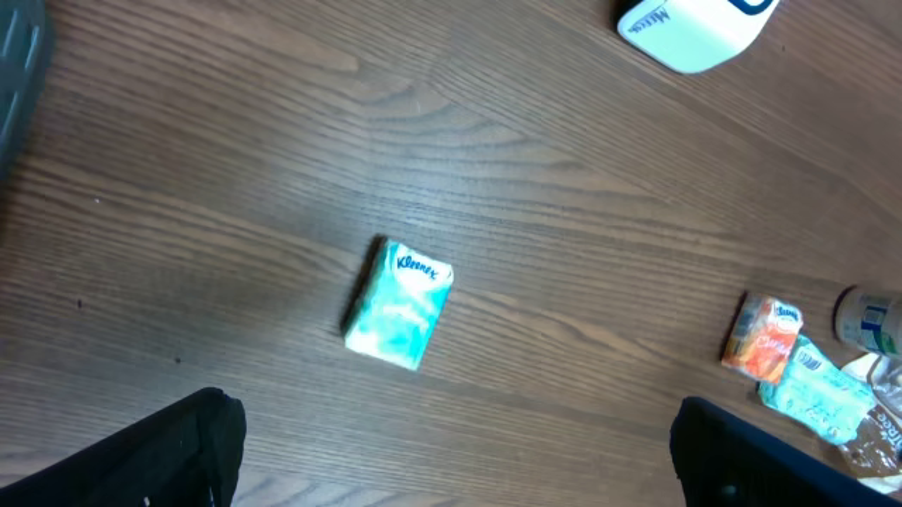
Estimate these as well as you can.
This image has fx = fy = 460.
Can you tell me the distance from the gripper's fingers to the teal wipes pack near (392, 323), in metres?
0.204 m

How far should the hand move laterally to line up with the packet near (768, 321), in metres?
right 0.289 m

After a 0.5 m push forward along its pointing axis, is the end effector still shy of the packet near (768, 321)? Return a boolean.
false

